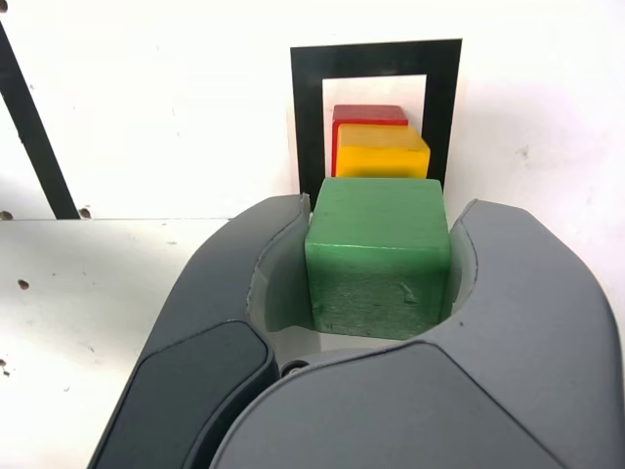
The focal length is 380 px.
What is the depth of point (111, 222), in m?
0.287
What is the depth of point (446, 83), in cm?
22.5
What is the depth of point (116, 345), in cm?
35.3
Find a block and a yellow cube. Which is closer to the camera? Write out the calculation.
Block: at (376, 246), depth ~ 10.1 cm
Yellow cube: at (369, 150), depth ~ 16.6 cm
Depths: 10.1 < 16.6
Closer to the camera: block
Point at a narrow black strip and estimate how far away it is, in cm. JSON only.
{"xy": [46, 163], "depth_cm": 26.7}
